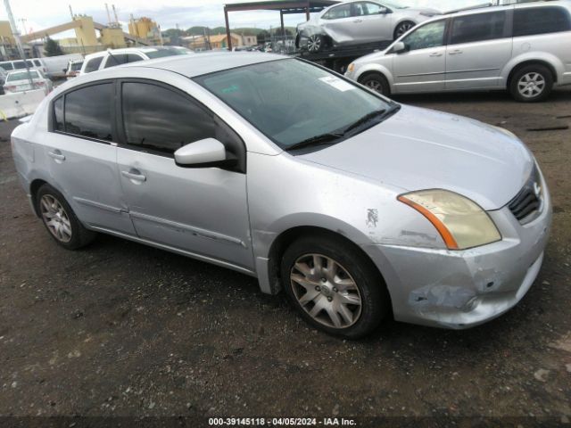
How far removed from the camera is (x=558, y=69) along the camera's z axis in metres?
7.43

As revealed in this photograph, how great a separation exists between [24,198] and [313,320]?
4.92 m

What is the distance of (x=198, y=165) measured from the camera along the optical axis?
99.6 inches

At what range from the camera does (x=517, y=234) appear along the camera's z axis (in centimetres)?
217

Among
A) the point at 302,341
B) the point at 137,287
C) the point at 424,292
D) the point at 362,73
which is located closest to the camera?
the point at 424,292

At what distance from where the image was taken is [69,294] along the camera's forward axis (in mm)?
3408

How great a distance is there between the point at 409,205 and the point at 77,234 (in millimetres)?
3041

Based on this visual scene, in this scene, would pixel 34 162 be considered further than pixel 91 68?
No

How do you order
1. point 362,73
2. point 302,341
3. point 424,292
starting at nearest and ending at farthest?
point 424,292, point 302,341, point 362,73

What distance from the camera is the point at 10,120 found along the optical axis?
42.8ft

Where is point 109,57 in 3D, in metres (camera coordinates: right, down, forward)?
(-4.09, -3.63, 10.36)

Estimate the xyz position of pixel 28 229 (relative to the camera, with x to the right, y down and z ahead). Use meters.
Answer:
(-2.77, 0.17, 4.80)

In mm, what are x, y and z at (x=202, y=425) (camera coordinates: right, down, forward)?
(-400, 1017, 2143)

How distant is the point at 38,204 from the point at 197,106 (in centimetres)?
230

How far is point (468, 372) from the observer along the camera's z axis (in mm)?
2238

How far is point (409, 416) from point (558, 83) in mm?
7517

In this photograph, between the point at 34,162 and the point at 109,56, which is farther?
the point at 109,56

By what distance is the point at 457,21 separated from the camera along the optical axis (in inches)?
321

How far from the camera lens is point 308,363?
7.99 ft

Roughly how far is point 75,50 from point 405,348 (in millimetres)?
62943

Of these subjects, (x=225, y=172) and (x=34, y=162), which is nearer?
(x=225, y=172)

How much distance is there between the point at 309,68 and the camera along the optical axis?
358 cm

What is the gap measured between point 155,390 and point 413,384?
1337mm
